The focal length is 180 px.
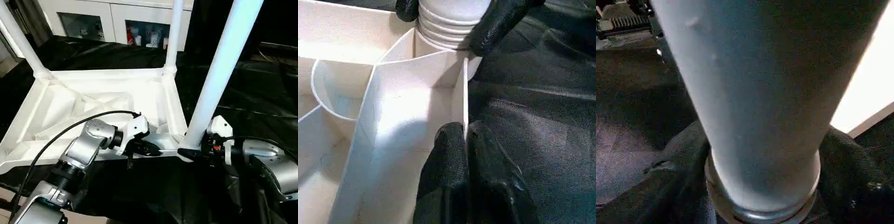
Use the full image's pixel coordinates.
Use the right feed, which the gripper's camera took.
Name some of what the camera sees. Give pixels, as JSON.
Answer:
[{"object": "white tapered tube leg", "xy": [754, 102]}]

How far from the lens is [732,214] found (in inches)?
3.26
